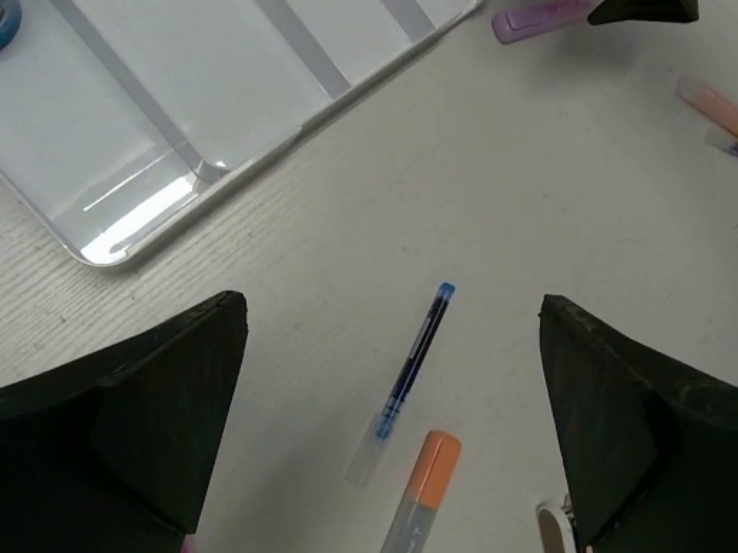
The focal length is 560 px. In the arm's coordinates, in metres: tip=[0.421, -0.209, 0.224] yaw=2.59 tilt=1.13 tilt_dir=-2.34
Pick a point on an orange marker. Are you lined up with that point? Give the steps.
Orange marker: pixel (412, 529)
Spot straight below the gripper: (257, 333)
Gap right in the picture: about 0.104 m
Gap up in the picture: about -0.121 m
Picture right, in the arm's axes = (cos(yaw), sin(yaw)) = (cos(2.59), sin(2.59)) = (-0.852, 0.524)
Picture up, in the arm's axes = (-sin(yaw), cos(yaw)) = (-0.524, -0.852)
Move = gap right * picture right + gap up * picture up = 0.104 * (-0.852, 0.524) + (-0.121) * (-0.524, -0.852) = (-0.025, 0.158) m
Goal = tip + move = (0.421, -0.209) + (-0.025, 0.158) = (0.396, -0.051) m
Distance to move = sqrt((-0.025)^2 + 0.158^2) = 0.160 m
Lined up (within 0.02 m)? 0.160 >= 0.02, so no
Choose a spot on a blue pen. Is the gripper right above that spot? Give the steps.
Blue pen: pixel (378, 436)
Spot straight below the gripper: (257, 333)
Gap right in the picture: about 0.079 m
Gap up in the picture: about -0.063 m
Picture right, in the arm's axes = (cos(yaw), sin(yaw)) = (cos(2.59), sin(2.59)) = (-0.852, 0.524)
Picture up, in the arm's axes = (-sin(yaw), cos(yaw)) = (-0.524, -0.852)
Move = gap right * picture right + gap up * picture up = 0.079 * (-0.852, 0.524) + (-0.063) * (-0.524, -0.852) = (-0.034, 0.095) m
Goal = tip + move = (0.421, -0.209) + (-0.034, 0.095) = (0.387, -0.114) m
Distance to move = sqrt((-0.034)^2 + 0.095^2) = 0.101 m
Lined up (within 0.02 m)? 0.101 >= 0.02, so no
